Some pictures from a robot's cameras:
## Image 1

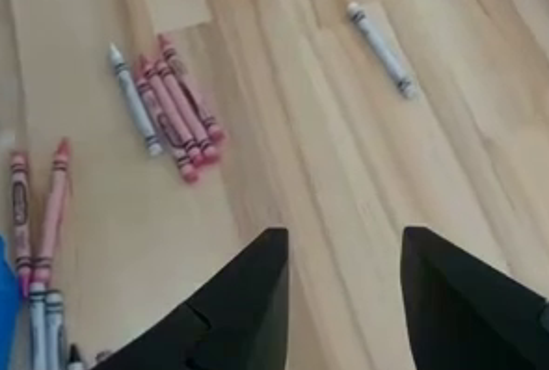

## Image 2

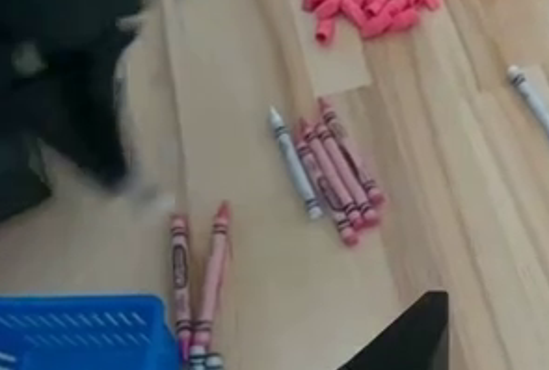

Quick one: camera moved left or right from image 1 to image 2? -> Left.
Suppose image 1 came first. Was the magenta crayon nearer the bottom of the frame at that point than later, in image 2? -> No.
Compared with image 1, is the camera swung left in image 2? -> Yes.
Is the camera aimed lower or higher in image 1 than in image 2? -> Lower.
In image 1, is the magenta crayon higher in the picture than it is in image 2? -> Yes.
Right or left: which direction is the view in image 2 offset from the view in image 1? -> Left.
